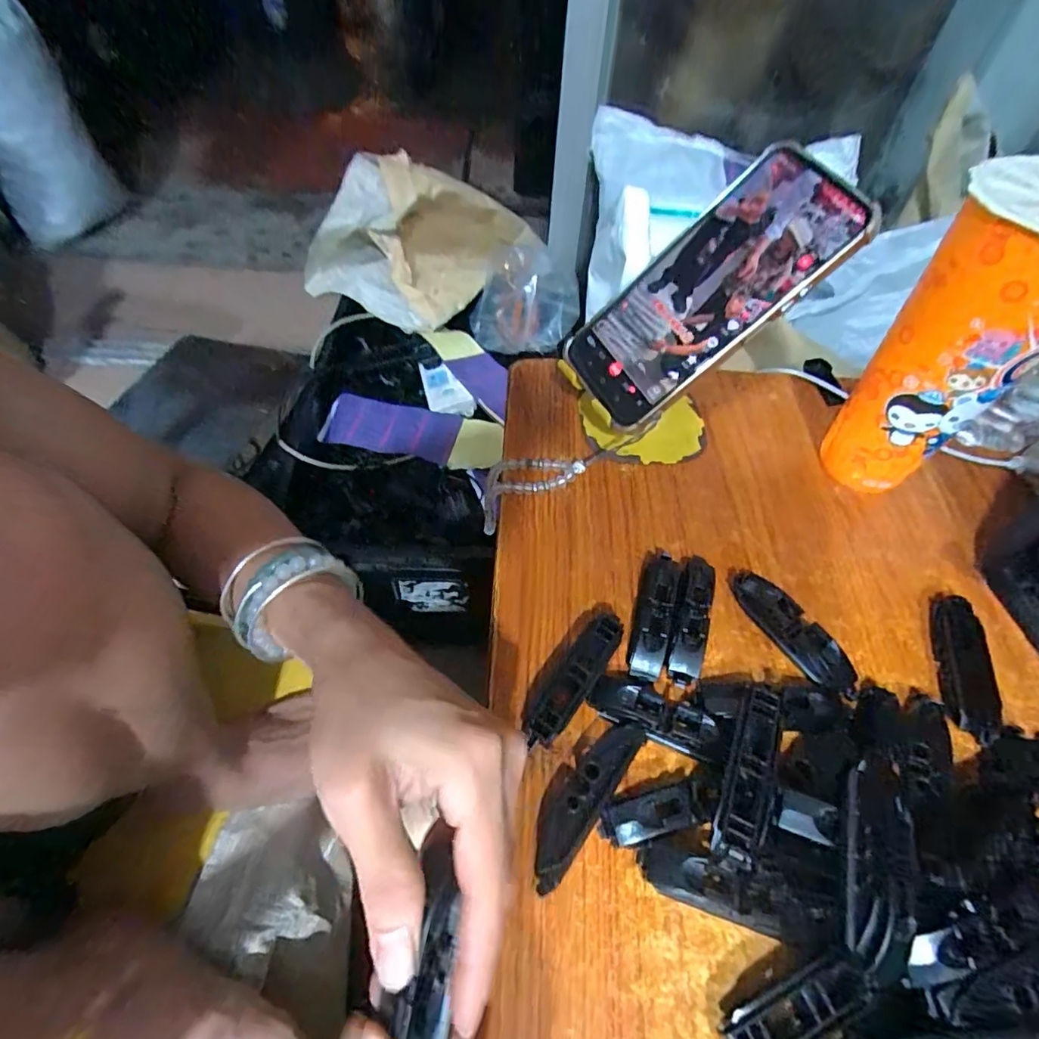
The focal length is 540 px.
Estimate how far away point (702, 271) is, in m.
0.314
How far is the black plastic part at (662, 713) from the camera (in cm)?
27.1
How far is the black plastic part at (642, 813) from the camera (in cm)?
24.5
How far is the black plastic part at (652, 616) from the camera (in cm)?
30.7
